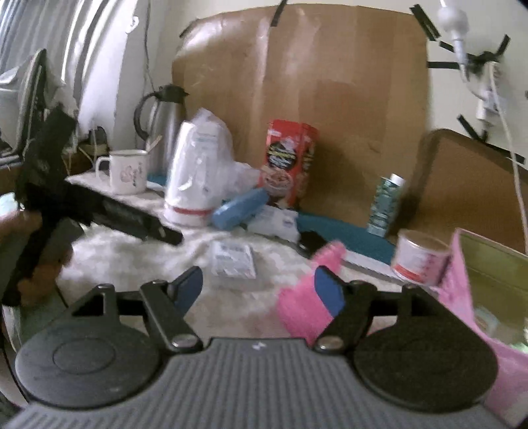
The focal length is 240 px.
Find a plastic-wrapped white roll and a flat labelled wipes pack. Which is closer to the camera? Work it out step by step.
Plastic-wrapped white roll: at (195, 178), depth ≈ 34.0 cm
Flat labelled wipes pack: at (233, 261), depth ≈ 27.0 cm
Compare the depths: 27.0 < 34.0
Answer: flat labelled wipes pack
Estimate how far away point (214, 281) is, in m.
0.23
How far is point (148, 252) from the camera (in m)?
0.26
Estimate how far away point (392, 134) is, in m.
0.47
